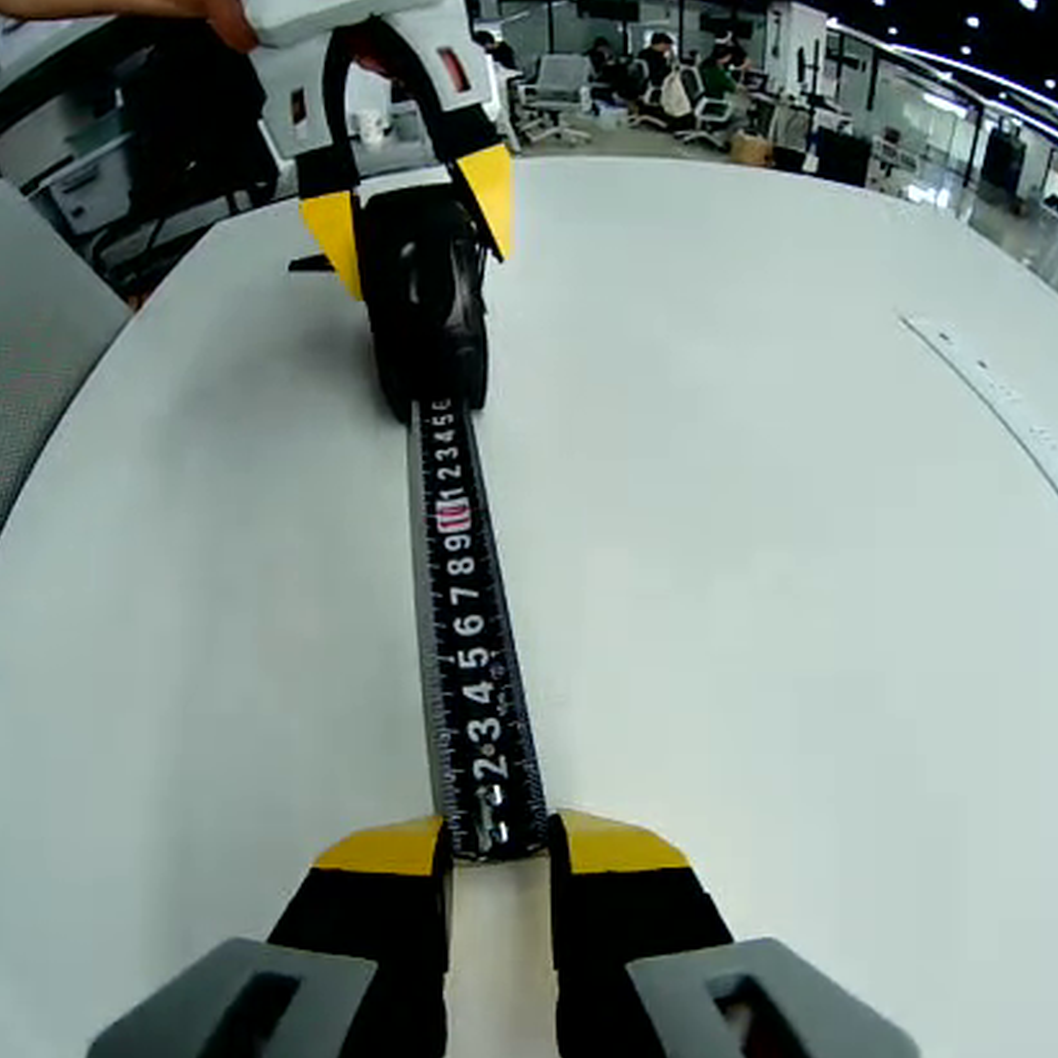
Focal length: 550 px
Edge to edge, the tape measure @ [490, 786] spans 24 millimeters.
